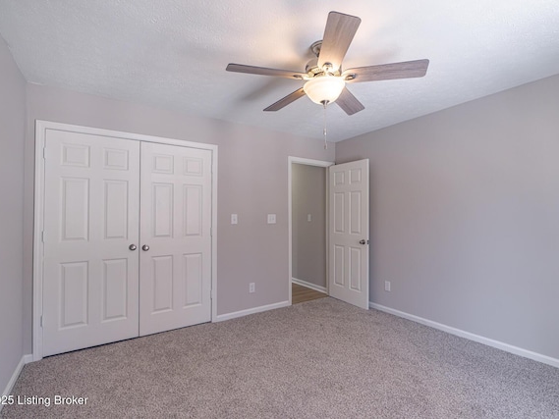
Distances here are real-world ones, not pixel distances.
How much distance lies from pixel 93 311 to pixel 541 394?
11.9ft

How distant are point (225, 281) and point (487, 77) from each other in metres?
3.23

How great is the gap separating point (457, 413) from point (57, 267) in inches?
128

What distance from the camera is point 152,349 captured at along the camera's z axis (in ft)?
8.93

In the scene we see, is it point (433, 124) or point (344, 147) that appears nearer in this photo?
point (433, 124)

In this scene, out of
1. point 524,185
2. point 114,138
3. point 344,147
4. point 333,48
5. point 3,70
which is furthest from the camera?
point 344,147

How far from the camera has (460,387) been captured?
2043 millimetres

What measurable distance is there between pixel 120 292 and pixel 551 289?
12.5ft

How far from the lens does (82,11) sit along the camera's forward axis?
1.66 m

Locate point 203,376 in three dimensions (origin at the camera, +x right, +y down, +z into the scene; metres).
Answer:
(-0.57, 1.27, 2.27)

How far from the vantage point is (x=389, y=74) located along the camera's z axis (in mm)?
1712

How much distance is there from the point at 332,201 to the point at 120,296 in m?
2.86

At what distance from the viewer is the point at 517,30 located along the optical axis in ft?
5.66

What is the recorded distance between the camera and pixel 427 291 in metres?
3.19

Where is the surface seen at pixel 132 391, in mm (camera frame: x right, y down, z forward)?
(-1022, 1268, 2094)

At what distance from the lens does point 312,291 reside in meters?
4.63

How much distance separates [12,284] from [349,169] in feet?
11.7

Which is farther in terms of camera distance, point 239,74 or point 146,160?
point 146,160

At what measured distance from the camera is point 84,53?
2096 millimetres

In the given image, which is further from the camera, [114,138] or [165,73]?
[114,138]

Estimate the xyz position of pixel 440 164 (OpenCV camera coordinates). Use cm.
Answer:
(174, -49, 308)

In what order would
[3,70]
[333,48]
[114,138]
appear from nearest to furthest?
[333,48], [3,70], [114,138]

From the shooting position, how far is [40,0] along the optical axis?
1589 mm
